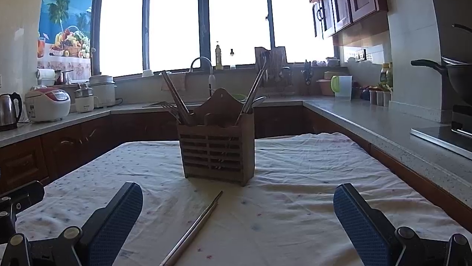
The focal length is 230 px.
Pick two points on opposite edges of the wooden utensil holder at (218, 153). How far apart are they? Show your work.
Actual size ≈ 15.6 cm
Opposite edges: (181, 159), (254, 148)
Size in the image = sqrt((254 - 181)^2 + (159 - 148)^2) = 74 px
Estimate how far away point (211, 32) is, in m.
2.170
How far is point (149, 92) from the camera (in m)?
2.114
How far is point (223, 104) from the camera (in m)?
0.488
